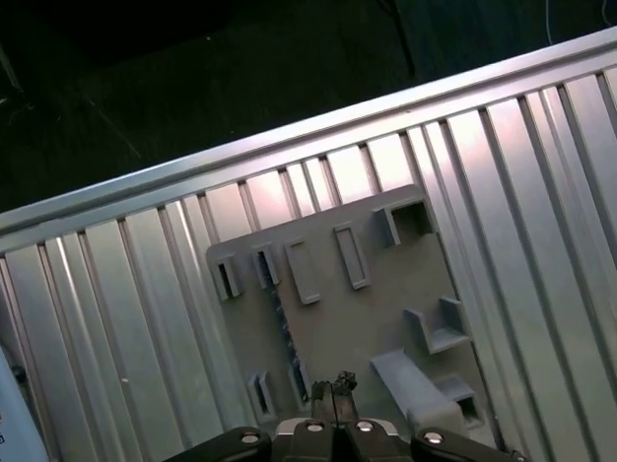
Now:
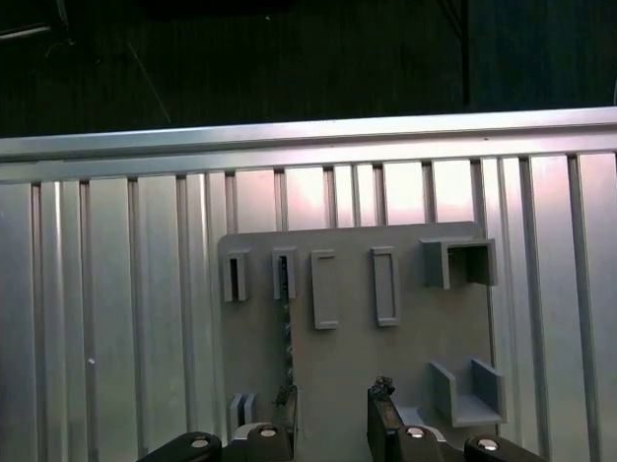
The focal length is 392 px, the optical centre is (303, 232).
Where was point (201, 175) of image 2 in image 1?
[177, 202]
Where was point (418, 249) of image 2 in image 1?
[372, 218]
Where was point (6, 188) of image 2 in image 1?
[16, 254]
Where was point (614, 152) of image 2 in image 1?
[515, 97]
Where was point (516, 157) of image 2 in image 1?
[436, 121]
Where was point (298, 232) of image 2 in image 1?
[270, 229]
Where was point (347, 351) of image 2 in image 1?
[334, 316]
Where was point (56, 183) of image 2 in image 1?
[58, 239]
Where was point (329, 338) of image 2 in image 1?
[317, 309]
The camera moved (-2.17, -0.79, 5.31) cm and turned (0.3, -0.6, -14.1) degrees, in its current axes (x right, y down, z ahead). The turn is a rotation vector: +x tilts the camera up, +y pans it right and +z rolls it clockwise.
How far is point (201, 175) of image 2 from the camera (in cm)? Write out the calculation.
Same point in image 1: (177, 202)
Lens distortion: small
Corrected for the turn = (177, 202) rotated by (-0.3, 0.6, 14.1) degrees = (192, 175)
Parallax in x = 192 − 201 = -9 px, too small to triangulate
Depth ≈ 31.3 cm
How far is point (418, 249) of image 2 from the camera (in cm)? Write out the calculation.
Same point in image 1: (372, 218)
Lens distortion: small
Corrected for the turn = (372, 218) rotated by (-0.3, 0.6, 14.1) degrees = (377, 238)
Parallax in x = 377 − 418 = -41 px
Pixels from centre = 377 − 303 = 74 px
Depth = (focal length × move right − pixels from centre × move ahead) ÷ parallax = (392 × (-2.17) − 74 × 5.31) ÷ (-41) = (-850.64 − 392.94) ÷ (-41) = -1243.58 ÷ (-41) = 30.3 cm
